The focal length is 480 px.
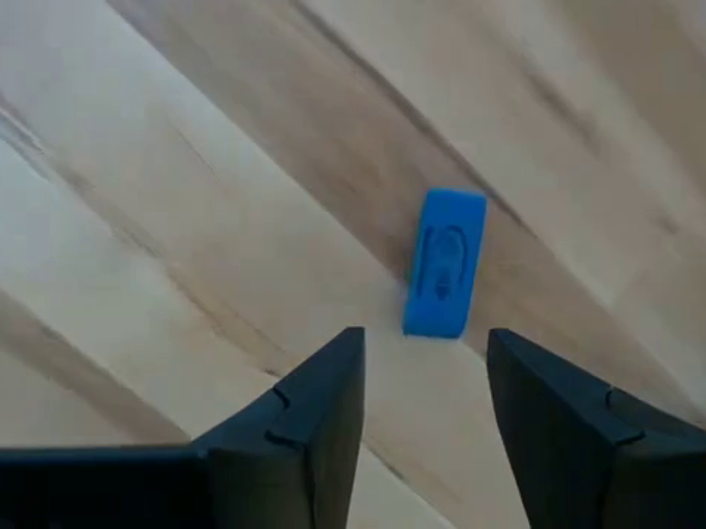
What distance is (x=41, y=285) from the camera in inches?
6.09

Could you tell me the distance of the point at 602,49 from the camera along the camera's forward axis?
0.151 meters

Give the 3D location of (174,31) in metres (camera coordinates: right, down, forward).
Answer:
(-0.053, -0.069, 0.146)

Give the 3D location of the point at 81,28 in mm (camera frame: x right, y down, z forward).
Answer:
(-79, -69, 145)

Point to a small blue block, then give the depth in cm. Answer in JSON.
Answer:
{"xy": [444, 265], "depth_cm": 15.2}

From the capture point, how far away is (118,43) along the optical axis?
0.146 meters

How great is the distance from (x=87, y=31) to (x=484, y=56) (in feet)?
0.393

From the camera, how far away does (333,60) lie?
0.148m

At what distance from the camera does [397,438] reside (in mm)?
167

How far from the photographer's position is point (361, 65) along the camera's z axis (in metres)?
0.149

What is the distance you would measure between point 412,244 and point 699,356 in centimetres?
11.7

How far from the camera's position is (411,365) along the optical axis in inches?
6.43

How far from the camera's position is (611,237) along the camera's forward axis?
160 millimetres

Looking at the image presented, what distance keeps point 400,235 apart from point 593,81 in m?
0.082

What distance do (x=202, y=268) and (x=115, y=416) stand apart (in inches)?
2.26
